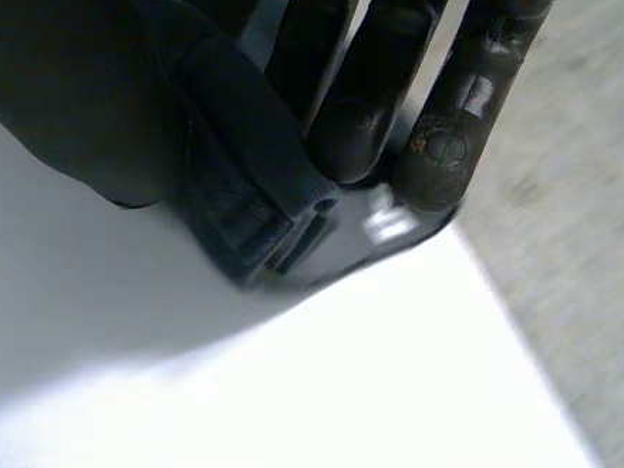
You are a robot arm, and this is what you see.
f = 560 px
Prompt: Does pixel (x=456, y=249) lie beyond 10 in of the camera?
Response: yes

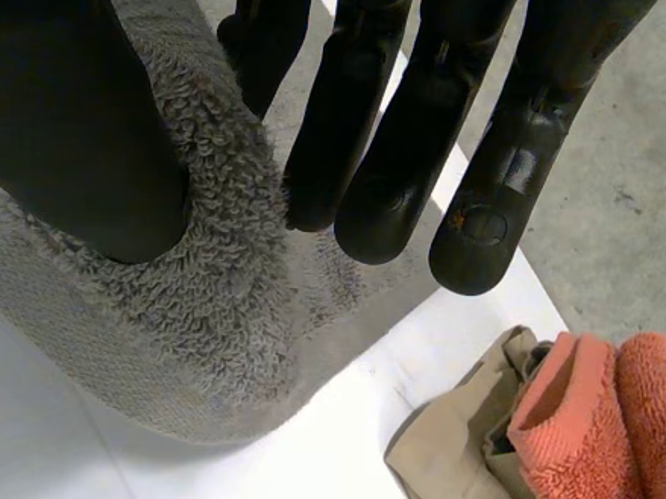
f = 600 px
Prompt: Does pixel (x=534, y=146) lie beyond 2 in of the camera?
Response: yes

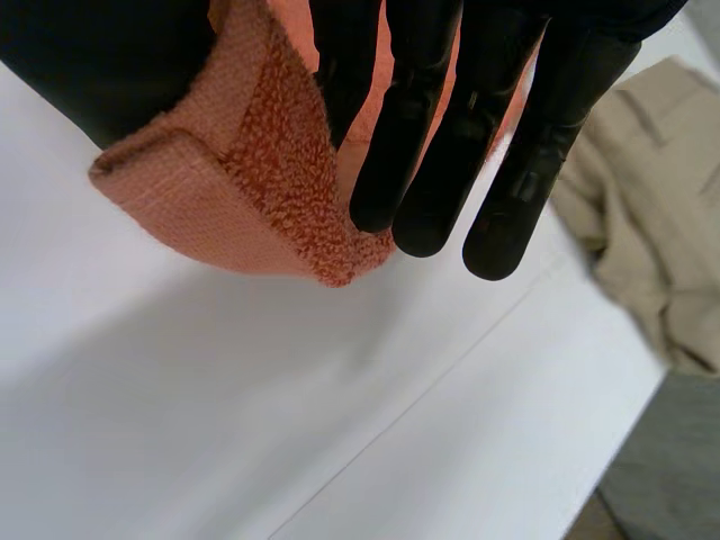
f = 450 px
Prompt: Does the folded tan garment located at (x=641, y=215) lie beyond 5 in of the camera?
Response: yes

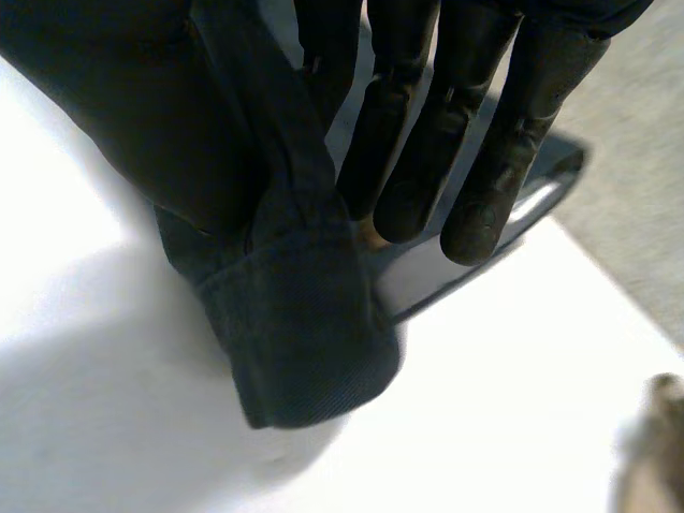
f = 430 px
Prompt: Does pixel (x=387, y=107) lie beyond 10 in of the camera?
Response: no

